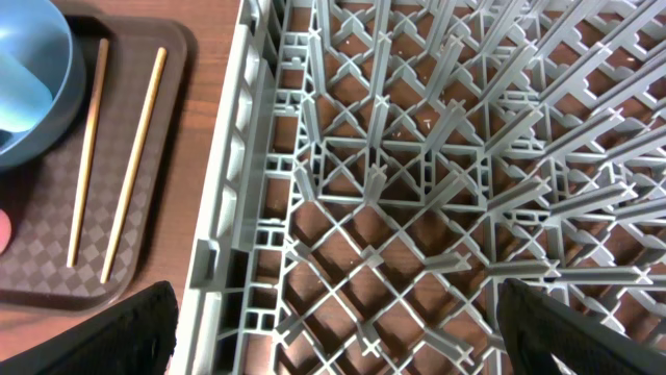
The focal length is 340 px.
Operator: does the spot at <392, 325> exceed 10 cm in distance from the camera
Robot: yes
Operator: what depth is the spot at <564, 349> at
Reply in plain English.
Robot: That's 6.7 cm.
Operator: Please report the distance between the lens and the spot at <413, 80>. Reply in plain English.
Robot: That's 32.7 cm.
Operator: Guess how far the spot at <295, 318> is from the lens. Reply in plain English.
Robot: I'd estimate 27.1 cm.
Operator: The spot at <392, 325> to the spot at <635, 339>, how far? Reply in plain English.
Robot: Straight line: 19.2 cm.
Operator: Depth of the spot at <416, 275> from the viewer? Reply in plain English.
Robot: Approximately 28.2 cm.
